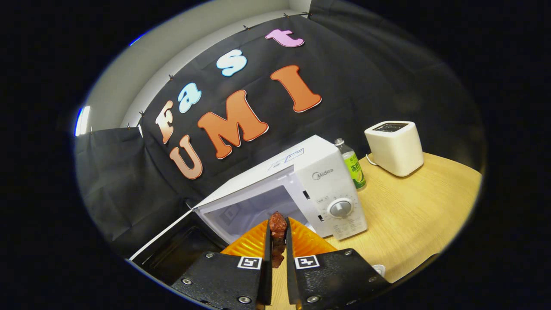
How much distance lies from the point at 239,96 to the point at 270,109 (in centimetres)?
18.8

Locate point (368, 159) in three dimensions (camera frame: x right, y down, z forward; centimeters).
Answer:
(43.5, 0.3, 54.9)

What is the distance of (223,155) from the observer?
0.71m

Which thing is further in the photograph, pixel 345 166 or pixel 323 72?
pixel 323 72

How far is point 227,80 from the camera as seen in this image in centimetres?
60.1

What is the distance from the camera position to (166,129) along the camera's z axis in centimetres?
74.3

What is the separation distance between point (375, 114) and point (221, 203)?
0.79m

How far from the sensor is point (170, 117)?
2.345ft

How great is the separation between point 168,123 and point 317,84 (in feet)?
3.30

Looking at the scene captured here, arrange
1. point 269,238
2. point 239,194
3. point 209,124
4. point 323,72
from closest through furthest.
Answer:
point 269,238, point 239,194, point 323,72, point 209,124

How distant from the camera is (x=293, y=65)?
54.1 centimetres

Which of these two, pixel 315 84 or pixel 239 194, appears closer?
pixel 239 194

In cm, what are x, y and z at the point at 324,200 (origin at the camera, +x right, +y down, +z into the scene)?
(8.6, 8.7, 22.7)

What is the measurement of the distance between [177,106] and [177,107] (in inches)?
0.43

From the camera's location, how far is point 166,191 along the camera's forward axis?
0.79 metres

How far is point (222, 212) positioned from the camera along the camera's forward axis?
41.5 centimetres

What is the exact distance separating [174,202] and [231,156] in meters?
0.70

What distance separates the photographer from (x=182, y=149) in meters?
0.75

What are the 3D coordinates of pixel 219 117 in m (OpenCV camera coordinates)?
(-0.313, -0.252, 0.658)

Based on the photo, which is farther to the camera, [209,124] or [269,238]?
[209,124]

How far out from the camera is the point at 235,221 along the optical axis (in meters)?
0.44

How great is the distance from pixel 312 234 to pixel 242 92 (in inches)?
28.17

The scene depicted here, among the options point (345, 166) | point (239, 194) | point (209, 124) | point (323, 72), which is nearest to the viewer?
point (345, 166)
